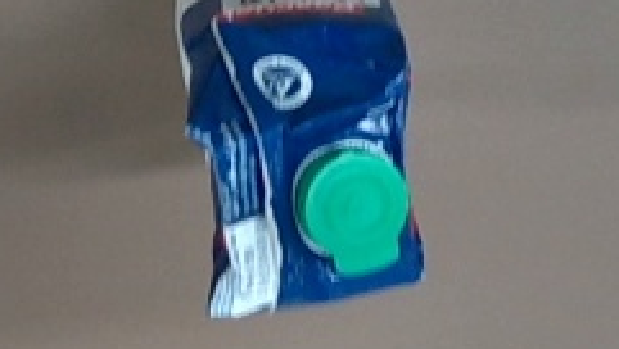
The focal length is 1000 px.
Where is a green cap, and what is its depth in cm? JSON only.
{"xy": [348, 193], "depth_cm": 28.2}
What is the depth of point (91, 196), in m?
0.505
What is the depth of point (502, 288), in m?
0.531
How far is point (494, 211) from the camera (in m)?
0.508
